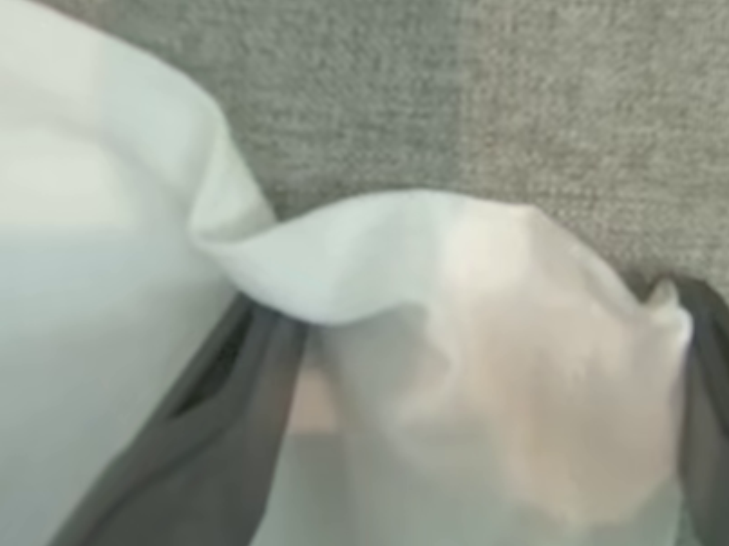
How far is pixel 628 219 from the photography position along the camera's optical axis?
0.095 meters

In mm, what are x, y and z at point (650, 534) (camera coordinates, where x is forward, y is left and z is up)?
(99, -32, -30)

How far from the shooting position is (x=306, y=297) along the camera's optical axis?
92 millimetres

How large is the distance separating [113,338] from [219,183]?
2.1 cm

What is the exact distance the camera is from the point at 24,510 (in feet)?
0.325

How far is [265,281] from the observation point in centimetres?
9.1

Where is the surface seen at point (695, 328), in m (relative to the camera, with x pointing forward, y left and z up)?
(0.091, -0.035, -0.006)

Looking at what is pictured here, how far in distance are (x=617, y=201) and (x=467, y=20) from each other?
26 millimetres

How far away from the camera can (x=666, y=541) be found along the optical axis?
0.330 ft

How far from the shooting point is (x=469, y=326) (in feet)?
0.305

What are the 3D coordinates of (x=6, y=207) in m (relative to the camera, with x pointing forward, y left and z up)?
(0.089, 0.035, 0.006)

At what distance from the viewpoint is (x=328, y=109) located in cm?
9.0

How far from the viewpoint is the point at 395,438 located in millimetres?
97

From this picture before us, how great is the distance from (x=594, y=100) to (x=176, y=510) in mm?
57

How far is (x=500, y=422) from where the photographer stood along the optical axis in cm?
9.5

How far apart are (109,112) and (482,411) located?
48 mm

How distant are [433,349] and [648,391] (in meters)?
0.024
